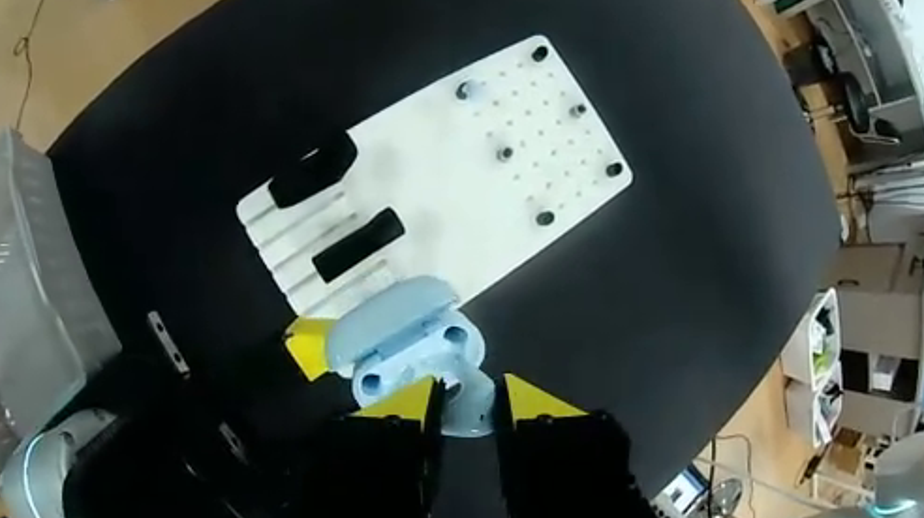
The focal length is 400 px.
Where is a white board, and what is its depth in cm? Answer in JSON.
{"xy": [431, 164], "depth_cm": 29.4}
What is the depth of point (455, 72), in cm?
30.2
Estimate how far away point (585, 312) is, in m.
0.33
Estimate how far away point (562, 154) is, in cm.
32.2
